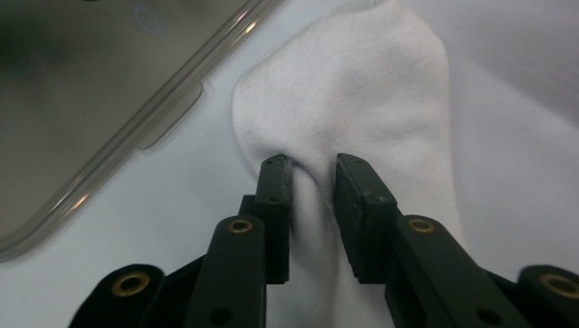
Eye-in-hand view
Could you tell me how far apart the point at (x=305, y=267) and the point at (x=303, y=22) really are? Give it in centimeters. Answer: 11.1 cm
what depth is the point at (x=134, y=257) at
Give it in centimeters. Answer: 12.9 cm
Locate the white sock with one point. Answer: (x=355, y=103)
